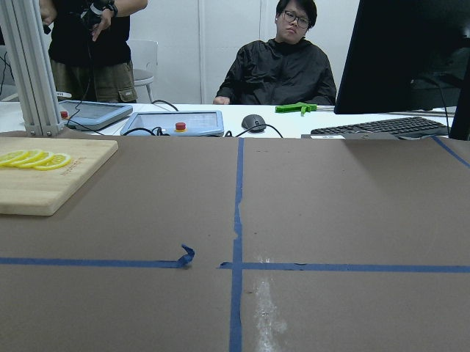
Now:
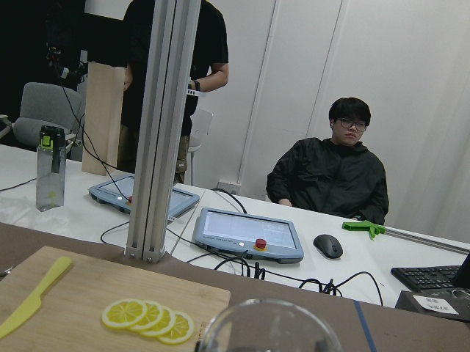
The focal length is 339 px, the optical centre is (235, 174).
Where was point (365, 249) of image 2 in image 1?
[292, 123]
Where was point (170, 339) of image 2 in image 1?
[44, 166]
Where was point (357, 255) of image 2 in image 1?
[282, 127]
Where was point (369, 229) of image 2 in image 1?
[300, 108]
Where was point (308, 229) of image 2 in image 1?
[240, 116]
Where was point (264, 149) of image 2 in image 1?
[220, 71]
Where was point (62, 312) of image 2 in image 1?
out of view
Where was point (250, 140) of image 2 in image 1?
[204, 64]
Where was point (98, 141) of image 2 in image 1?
hidden
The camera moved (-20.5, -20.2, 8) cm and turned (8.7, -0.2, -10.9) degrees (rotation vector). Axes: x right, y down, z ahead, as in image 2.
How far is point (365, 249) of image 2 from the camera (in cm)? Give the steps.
In image 1: (292, 123)
Lens distortion: small
With the camera's turn undone = (292, 123) rotated by (-8.7, 0.2, 10.9) degrees = (296, 186)
Parallax in x = 296 - 365 = -69 px
Pixels from centre = 296 - 235 = 61 px
Depth = (focal length * move right - pixels from centre * move ahead) / parallax = (339 * (-20.5) - 61 * 8) / (-69) = (-6949.5 - 488) / (-69) = -7437.5 / (-69) = 107.8 cm
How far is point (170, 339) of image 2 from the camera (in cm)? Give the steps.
In image 1: (44, 166)
Lens distortion: small
With the camera's turn undone = (44, 166) rotated by (-8.7, 0.2, 10.9) degrees = (46, 181)
Parallax in y = 181 - 339 = -158 px
Pixels from centre = 181 - 174 = 7 px
Depth = (focal length * move down - pixels from centre * move ahead) / parallax = (339 * (-20.2) - 7 * 8) / (-158) = (-6847.8 - 56) / (-158) = -6903.8 / (-158) = 43.7 cm
